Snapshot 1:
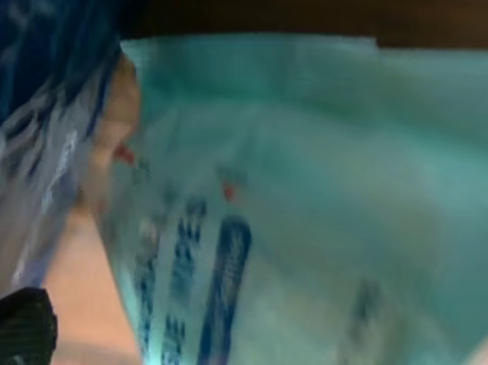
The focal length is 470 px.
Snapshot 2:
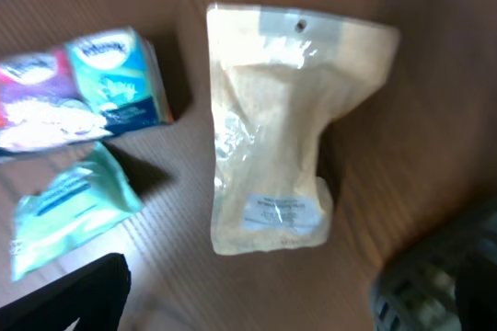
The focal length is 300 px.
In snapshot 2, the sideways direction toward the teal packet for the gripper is left.
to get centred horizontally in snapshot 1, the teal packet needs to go left.
